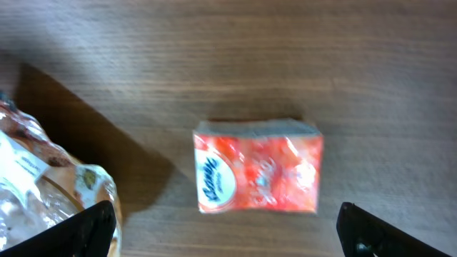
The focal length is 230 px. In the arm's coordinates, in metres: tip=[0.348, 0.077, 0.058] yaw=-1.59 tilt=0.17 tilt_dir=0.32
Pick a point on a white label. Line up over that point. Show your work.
White label: pixel (216, 182)
Where the gripper would land: (230, 173)
Gap right in the image ≈ -0.008 m
Gap up in the image ≈ -0.007 m
Image right, in the arm's axes = (cos(yaw), sin(yaw)) = (cos(-1.59), sin(-1.59)) = (-0.019, -1.000)
Image up, in the arm's axes = (-sin(yaw), cos(yaw)) = (1.000, -0.019)
Move = gap right × image right + gap up × image up = -0.008 × (-0.019, -1.000) + (-0.007) × (1.000, -0.019) = (-0.007, 0.008) m
New position = tip + move = (0.348, 0.077) + (-0.007, 0.008) = (0.341, 0.085) m
Length of the move = √((-0.007)² + 0.008²) = 0.011 m
Lined up before the move (within 0.02 m)? 0.011 < 0.02, so yes
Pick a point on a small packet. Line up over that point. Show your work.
Small packet: pixel (258, 156)
Where the gripper would land: (230, 173)
Gap right in the image ≈ 0.016 m
Gap up in the image ≈ 0.009 m
Image right, in the arm's axes = (cos(yaw), sin(yaw)) = (cos(-1.59), sin(-1.59)) = (-0.019, -1.000)
Image up, in the arm's axes = (-sin(yaw), cos(yaw)) = (1.000, -0.019)
Move = gap right × image right + gap up × image up = 0.016 × (-0.019, -1.000) + 0.009 × (1.000, -0.019) = (0.009, -0.016) m
New position = tip + move = (0.348, 0.077) + (0.009, -0.016) = (0.357, 0.061) m
Length of the move = √(0.009² + (-0.016)²) = 0.018 m
Lined up before the move (within 0.02 m)? 0.018 < 0.02, so yes
